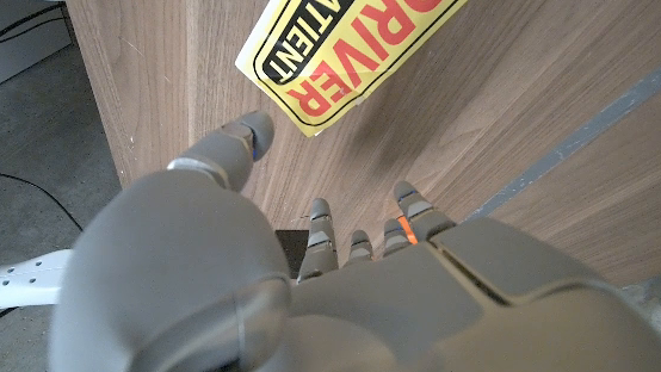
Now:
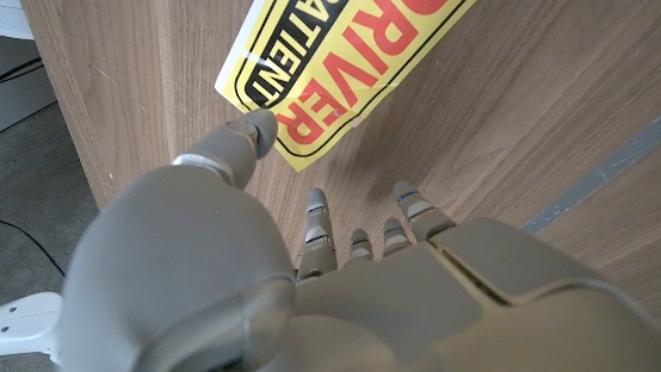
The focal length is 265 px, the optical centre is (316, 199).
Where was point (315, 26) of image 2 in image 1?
[328, 16]
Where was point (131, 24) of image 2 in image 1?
[162, 3]
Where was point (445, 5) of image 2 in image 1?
[439, 5]
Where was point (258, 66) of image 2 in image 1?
[275, 47]
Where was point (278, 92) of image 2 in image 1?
[292, 71]
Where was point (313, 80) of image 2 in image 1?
[323, 62]
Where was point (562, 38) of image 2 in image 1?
[532, 39]
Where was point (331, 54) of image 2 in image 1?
[340, 40]
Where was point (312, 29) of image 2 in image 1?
[325, 17]
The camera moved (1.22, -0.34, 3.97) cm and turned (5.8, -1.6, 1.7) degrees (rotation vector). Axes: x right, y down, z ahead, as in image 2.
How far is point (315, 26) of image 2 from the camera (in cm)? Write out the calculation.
Same point in image 1: (328, 16)
Lens distortion: small, but non-square pixels can throw off triangulation
Estimated depth ≈ 17.8 cm
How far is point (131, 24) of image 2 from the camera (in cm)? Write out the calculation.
Same point in image 1: (162, 3)
Lens distortion: small, but non-square pixels can throw off triangulation
Estimated depth ≈ 19.5 cm
